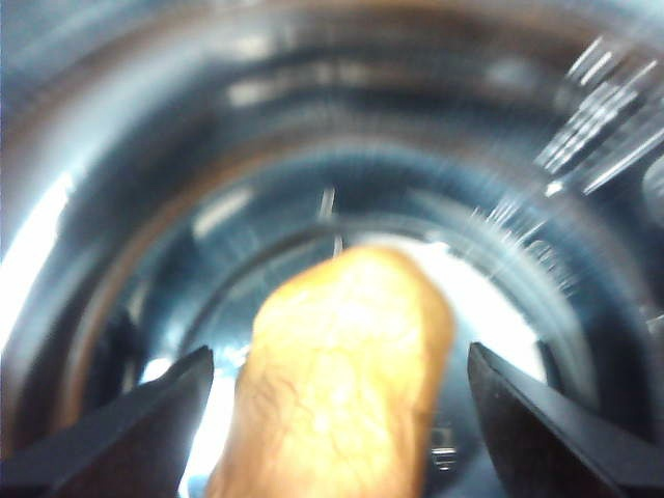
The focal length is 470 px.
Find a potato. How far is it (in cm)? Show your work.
Location: (339, 381)
Opposite edges: (247, 362), (435, 401)
Span in pixels = sqrt((435 - 247)**2 + (401 - 362)**2) = 192 px
Physical span ~ 4.1 cm
Depth = focal length * physical span / span in pixels = 470 * 4.1 / 192 = 10.0 cm
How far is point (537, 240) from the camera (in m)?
0.155
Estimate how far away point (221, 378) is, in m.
0.177
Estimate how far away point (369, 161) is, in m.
0.167
